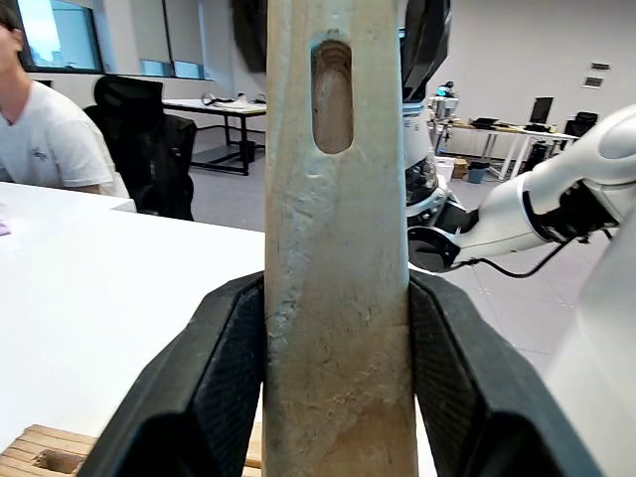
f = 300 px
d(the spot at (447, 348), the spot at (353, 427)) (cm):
3.4
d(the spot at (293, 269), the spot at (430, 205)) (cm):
30.6
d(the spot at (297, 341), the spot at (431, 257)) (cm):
32.6
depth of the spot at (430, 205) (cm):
34.9
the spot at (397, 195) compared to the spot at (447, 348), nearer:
spot at (447, 348)
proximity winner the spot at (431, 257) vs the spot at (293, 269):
spot at (293, 269)
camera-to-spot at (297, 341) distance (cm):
7.8
